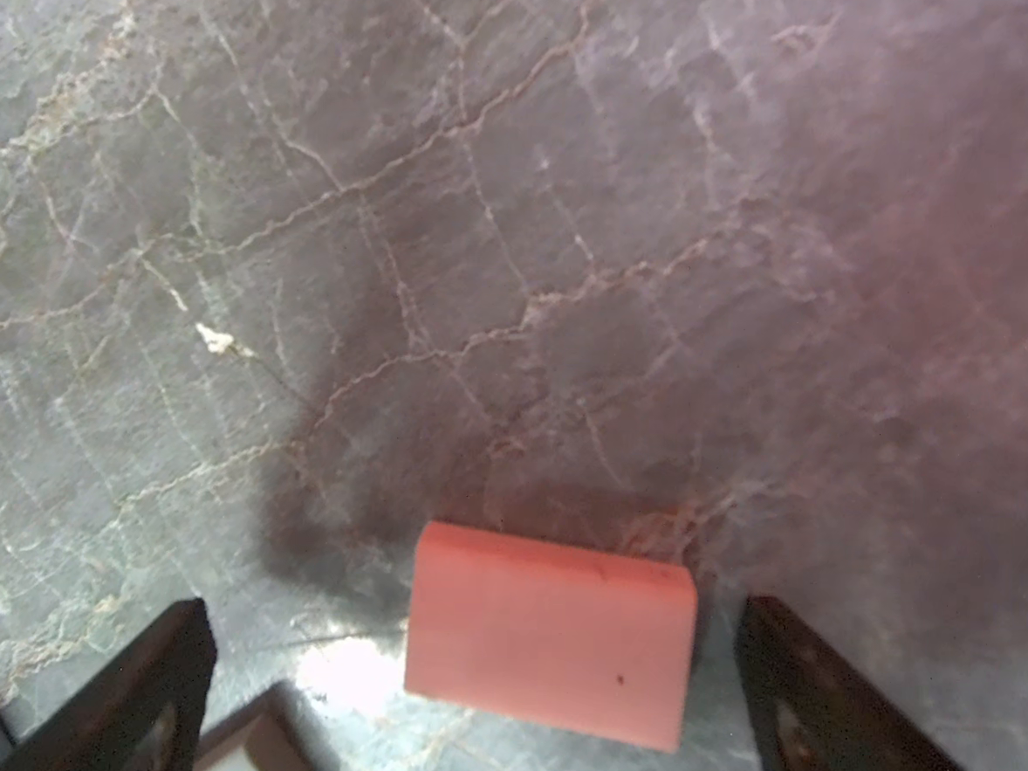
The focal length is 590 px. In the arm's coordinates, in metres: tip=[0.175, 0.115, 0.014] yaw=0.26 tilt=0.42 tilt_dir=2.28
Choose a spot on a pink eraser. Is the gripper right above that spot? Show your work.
Pink eraser: at (548, 633)
Where the gripper would land: (475, 638)
Error right in the picture ≈ 0.012 m
Error up in the picture ≈ 0.002 m
Picture right, in the arm's axes = (cos(yaw), sin(yaw)) = (cos(0.26), sin(0.26)) = (0.966, 0.257)
Picture up, in the arm's axes = (-sin(yaw), cos(yaw)) = (-0.257, 0.966)
Move = error right × picture right + error up × picture up = 0.012 × (0.966, 0.257) + 0.002 × (-0.257, 0.966) = (0.011, 0.005) m
Goal = tip + move = (0.175, 0.115) + (0.011, 0.005) = (0.186, 0.120) m
Distance to move = √(0.011² + 0.005²) = 0.012 m
Lined up (within 0.02 m)? 0.012 < 0.02, so yes
